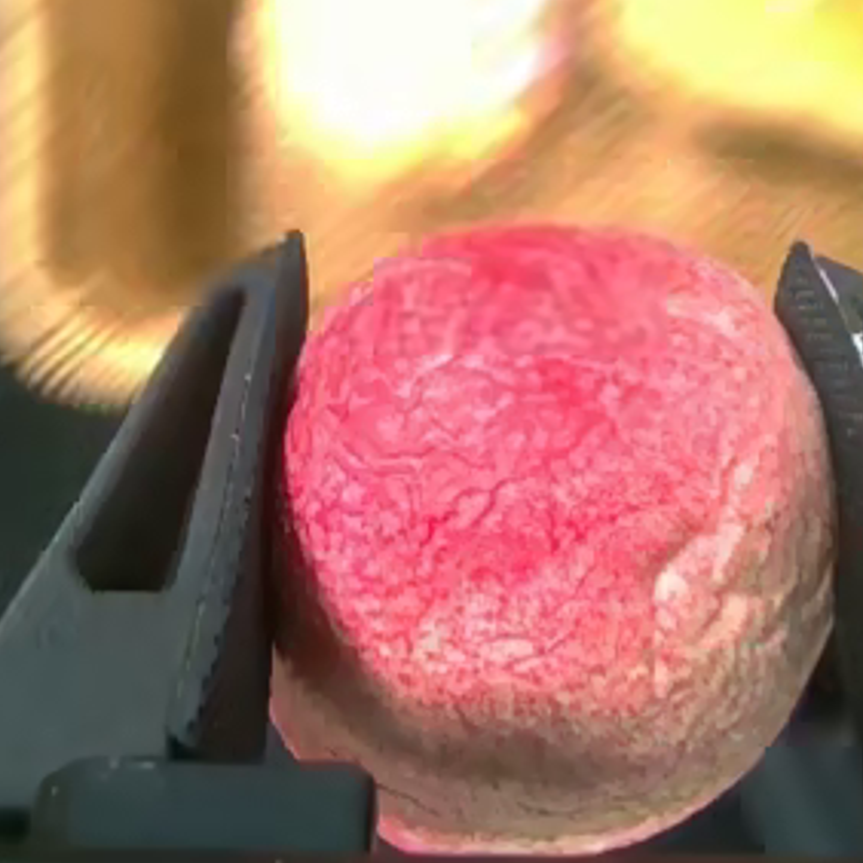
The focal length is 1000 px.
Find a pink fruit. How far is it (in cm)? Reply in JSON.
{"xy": [555, 549], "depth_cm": 9.1}
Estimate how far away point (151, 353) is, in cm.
20.1
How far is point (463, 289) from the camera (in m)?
0.107
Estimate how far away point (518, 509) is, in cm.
9.2
